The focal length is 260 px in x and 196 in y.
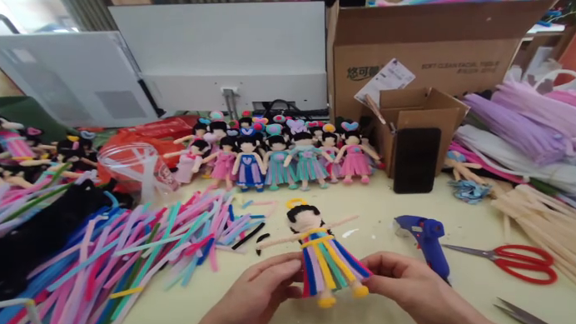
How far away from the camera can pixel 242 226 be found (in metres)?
0.456

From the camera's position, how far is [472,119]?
0.538 m

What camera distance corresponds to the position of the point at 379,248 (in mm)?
369

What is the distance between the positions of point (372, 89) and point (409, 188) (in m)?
0.324

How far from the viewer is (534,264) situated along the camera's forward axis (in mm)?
301

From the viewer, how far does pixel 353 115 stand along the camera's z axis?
68.1 centimetres

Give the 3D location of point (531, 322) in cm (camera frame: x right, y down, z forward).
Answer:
(28.5, 24.8, 23.0)

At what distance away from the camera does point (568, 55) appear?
2.094ft

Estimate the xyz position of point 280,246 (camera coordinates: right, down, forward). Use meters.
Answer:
(-0.012, 0.178, 0.397)

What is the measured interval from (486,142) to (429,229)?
0.336 m

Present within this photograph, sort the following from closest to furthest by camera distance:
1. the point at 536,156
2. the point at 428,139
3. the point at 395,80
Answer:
the point at 536,156 < the point at 428,139 < the point at 395,80

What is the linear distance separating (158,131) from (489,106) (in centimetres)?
86.7

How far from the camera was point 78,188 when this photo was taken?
0.456 metres

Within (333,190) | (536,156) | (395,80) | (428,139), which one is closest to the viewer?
(536,156)

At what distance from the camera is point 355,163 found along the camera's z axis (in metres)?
0.541

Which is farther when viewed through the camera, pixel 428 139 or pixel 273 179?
pixel 273 179

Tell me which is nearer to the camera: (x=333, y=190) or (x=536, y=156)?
(x=536, y=156)

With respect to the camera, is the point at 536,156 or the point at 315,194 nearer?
the point at 536,156

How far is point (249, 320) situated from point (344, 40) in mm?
652

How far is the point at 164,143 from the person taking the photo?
2.331 feet

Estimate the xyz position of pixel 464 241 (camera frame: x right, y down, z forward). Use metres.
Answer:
(0.282, 0.166, 0.360)

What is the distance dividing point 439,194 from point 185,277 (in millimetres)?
484

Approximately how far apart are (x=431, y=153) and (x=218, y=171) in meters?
0.433
